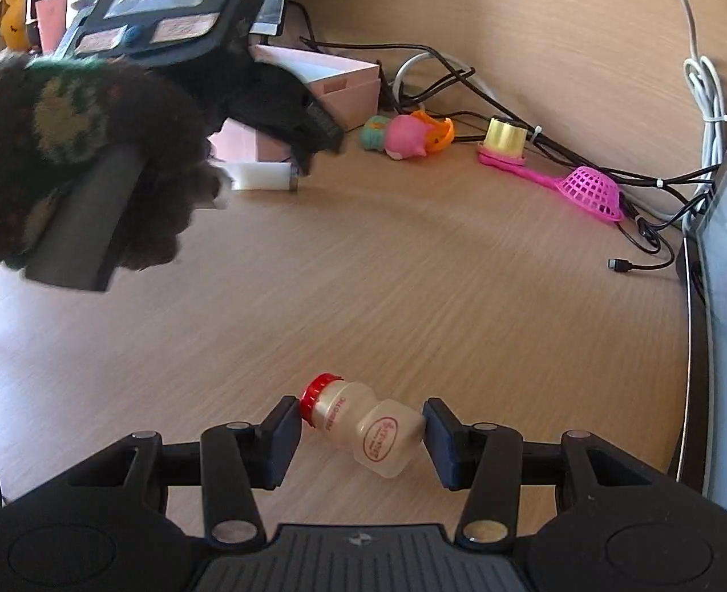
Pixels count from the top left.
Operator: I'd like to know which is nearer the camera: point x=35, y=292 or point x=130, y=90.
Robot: point x=130, y=90
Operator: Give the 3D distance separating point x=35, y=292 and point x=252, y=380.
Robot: 6.5 in
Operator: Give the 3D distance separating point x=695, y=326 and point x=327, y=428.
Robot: 10.1 in
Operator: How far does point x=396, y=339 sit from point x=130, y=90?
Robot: 6.8 in
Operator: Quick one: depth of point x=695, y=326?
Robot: 8.8 in
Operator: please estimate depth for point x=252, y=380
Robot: 7.7 in
